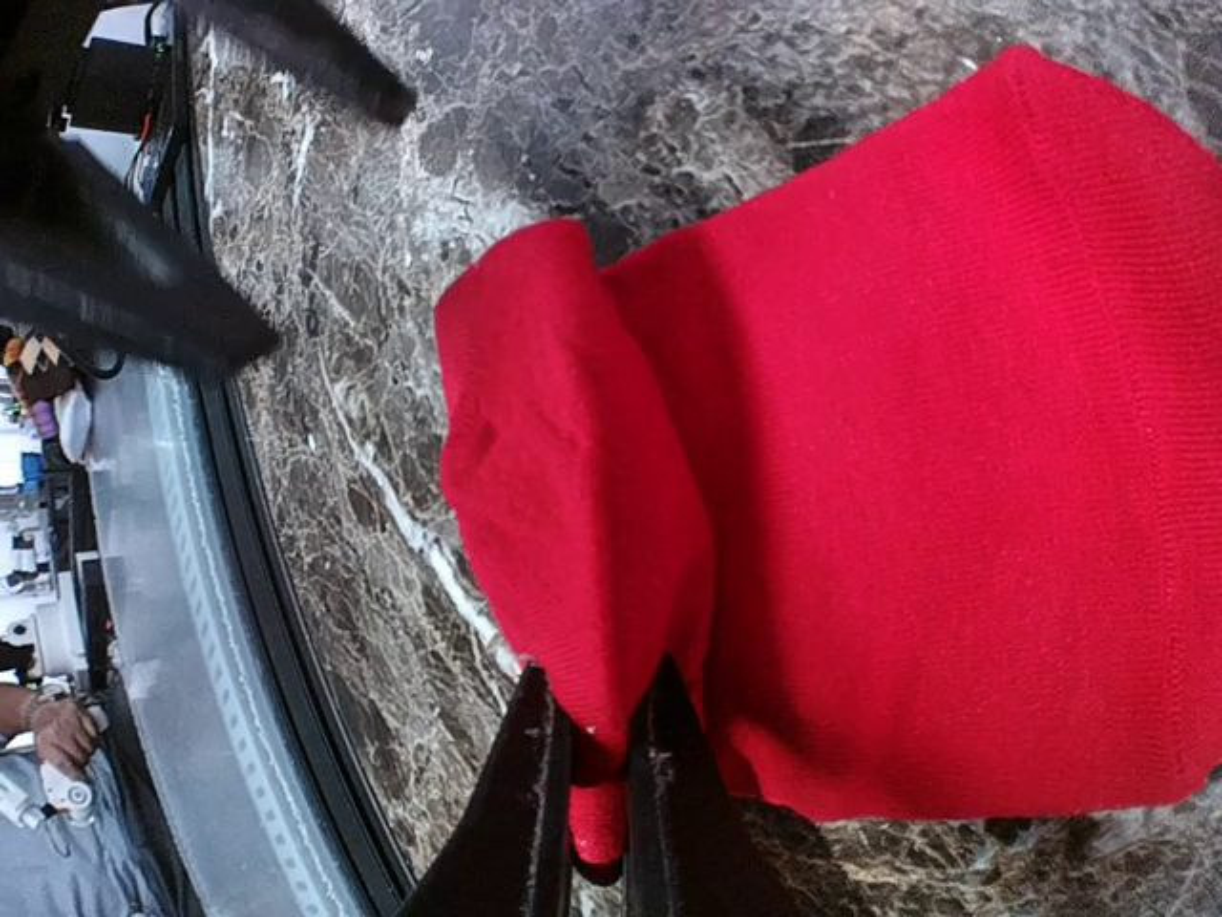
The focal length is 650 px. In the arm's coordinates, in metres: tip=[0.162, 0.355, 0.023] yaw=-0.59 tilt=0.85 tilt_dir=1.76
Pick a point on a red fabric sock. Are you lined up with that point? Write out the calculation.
Red fabric sock: at (867, 449)
Spot straight below the gripper: (650, 669)
Error right in the image: about 0.031 m
Error up in the image: about 0.031 m
Image right, in the arm's axes = (cos(yaw), sin(yaw)) = (cos(-0.59), sin(-0.59)) = (0.831, -0.556)
Image up, in the arm's axes = (-sin(yaw), cos(yaw)) = (0.556, 0.831)
Move = error right * image right + error up * image up = 0.031 * (0.831, -0.556) + 0.031 * (0.556, 0.831) = (0.043, 0.009) m
New position = tip + move = (0.162, 0.355) + (0.043, 0.009) = (0.205, 0.364) m
Distance to move = sqrt(0.043^2 + 0.009^2) = 0.044 m
Lined up (within 0.02 m)? 0.044 >= 0.02, so no
